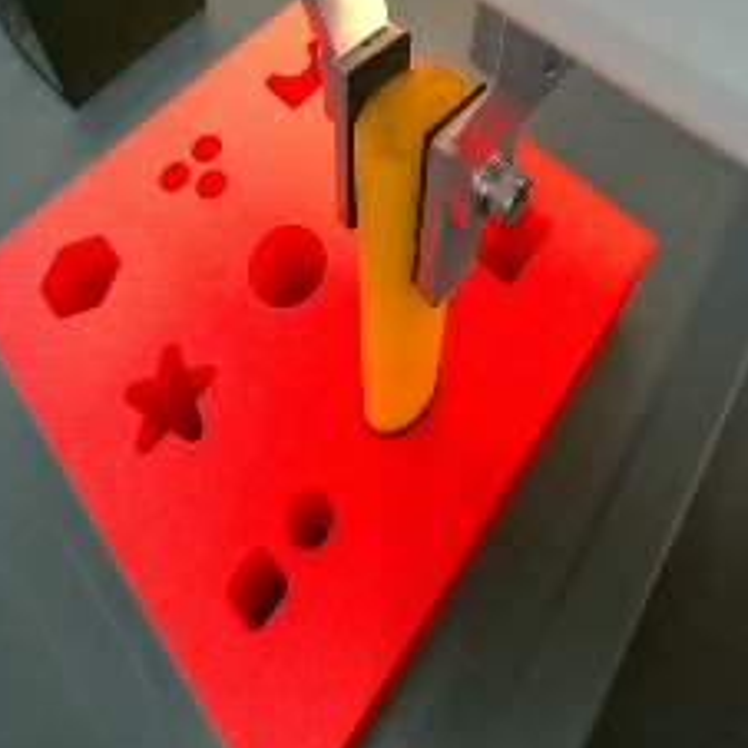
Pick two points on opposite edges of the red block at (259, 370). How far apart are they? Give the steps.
Real size ≈ 23.1 cm
Edges: (29, 224), (487, 514)
Size in pixels = √((487 - 29)² + (514 - 224)²) = 542 px
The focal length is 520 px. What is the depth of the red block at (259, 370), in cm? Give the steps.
Depth = focal length × real size / size in pixels = 520 × 23.1 / 542 = 22.2 cm
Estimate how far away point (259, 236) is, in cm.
23.9
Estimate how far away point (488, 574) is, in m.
0.224
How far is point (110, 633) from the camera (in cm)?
22.0
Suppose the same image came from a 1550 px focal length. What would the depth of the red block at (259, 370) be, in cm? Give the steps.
Depth = focal length × real size / size in pixels = 1550 × 23.1 / 542 = 66.1 cm
